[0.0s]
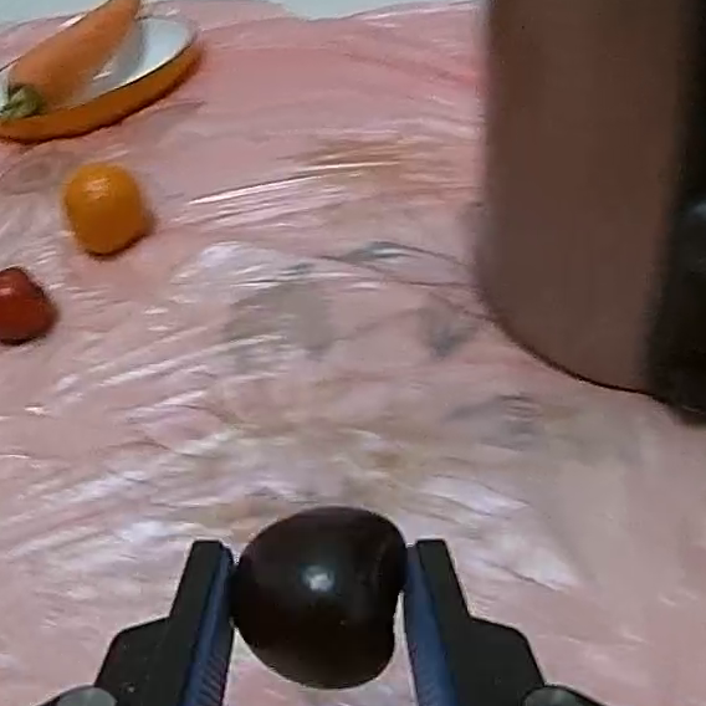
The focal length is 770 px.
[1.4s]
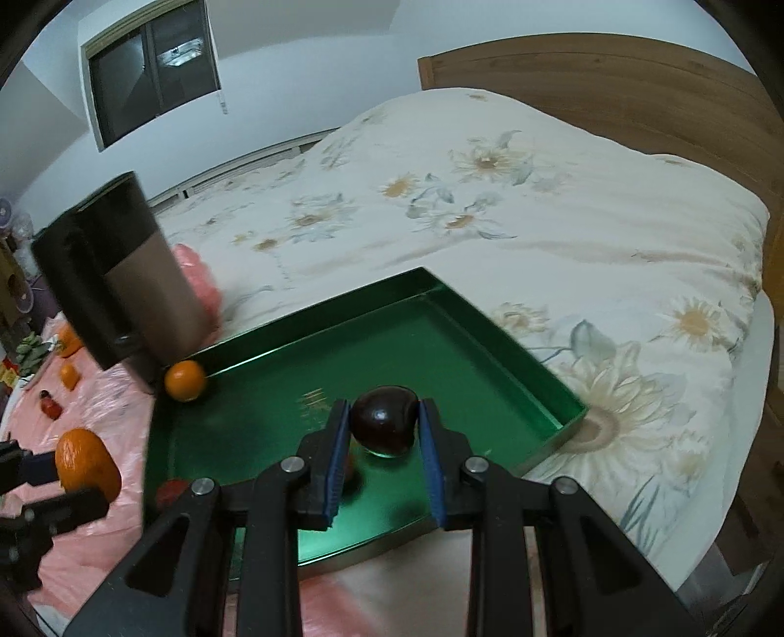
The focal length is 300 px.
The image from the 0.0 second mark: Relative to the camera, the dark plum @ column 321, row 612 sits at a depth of 105 mm.
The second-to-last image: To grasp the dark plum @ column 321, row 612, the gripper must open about 25 mm.
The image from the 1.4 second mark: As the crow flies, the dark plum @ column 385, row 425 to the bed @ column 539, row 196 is 478 mm.
